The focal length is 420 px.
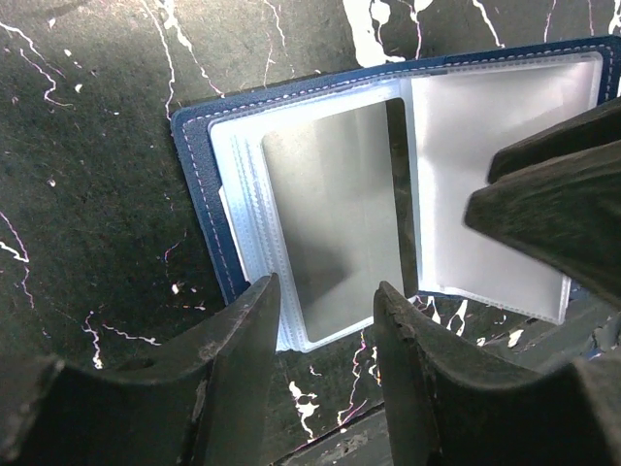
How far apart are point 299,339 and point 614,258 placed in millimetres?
110

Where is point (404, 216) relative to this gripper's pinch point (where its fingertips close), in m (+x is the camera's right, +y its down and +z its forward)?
(0.032, -0.026, 0.016)

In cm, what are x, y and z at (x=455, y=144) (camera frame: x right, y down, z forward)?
(5.4, -3.3, 15.5)

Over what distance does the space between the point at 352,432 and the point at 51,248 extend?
17.5cm

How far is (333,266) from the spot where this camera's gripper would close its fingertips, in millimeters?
13

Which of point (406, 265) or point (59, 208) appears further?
point (406, 265)

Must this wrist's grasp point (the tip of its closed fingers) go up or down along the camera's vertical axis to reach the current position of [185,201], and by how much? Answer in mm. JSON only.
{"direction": "up", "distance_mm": 30}

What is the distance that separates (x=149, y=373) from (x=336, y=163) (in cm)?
9.7

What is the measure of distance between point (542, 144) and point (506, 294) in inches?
2.65

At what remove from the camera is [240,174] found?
137 millimetres

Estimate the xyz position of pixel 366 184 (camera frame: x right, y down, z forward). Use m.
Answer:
(0.021, -0.018, 0.153)

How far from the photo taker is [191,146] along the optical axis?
134 millimetres

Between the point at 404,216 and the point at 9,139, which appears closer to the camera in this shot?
the point at 9,139

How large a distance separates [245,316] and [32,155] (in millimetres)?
80

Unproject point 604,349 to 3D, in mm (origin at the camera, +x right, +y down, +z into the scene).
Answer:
(223, 88, 304)

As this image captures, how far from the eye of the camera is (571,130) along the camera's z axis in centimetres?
11.7

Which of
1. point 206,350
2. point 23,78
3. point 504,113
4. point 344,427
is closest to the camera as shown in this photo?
point 206,350

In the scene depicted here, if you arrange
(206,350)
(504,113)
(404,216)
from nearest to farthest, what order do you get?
(206,350), (504,113), (404,216)

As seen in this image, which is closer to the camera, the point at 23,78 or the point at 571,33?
the point at 23,78

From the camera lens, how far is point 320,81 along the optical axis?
147 millimetres

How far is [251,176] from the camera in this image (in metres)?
0.138

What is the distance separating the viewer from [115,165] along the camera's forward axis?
0.438ft

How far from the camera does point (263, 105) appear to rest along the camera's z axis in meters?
0.141

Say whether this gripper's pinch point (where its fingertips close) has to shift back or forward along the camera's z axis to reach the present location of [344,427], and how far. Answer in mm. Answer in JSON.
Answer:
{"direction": "forward", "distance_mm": 74}

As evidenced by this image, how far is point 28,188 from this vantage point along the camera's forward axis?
127 mm

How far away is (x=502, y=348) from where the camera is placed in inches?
9.93

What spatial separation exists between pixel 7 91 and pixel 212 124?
54 mm
